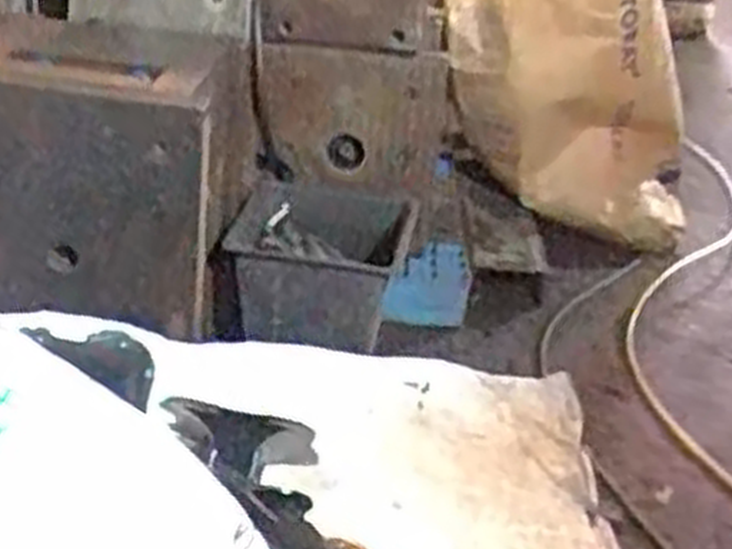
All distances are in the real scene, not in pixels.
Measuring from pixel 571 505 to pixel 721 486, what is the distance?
23.5 centimetres

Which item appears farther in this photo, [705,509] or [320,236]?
[320,236]

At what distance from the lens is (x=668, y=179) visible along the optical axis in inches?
86.95

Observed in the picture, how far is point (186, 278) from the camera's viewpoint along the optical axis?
55.77 inches

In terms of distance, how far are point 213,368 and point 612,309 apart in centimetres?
76.4

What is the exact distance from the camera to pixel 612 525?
1420 millimetres

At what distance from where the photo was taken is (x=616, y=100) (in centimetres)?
207.5

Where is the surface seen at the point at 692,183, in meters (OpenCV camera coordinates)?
(0.717, -0.195, 2.578)

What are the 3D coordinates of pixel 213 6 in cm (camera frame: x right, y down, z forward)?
(-21.1, -36.4, 155.2)

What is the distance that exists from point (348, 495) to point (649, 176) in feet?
3.471

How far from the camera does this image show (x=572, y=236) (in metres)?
2.136

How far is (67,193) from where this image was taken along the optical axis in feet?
4.612

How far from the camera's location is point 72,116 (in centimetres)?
137.2

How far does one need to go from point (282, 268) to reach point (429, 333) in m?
0.331

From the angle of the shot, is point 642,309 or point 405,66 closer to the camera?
point 405,66

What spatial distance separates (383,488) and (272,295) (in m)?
0.311

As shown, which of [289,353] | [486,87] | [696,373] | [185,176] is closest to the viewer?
[185,176]

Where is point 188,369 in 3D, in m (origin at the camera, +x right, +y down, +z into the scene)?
(-0.236, 0.126, 1.452)

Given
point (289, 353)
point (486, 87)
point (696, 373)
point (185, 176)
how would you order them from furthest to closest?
1. point (486, 87)
2. point (696, 373)
3. point (289, 353)
4. point (185, 176)

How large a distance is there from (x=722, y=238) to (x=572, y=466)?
36.91 inches

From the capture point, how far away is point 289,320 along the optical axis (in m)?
1.543

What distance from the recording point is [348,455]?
143.9 cm
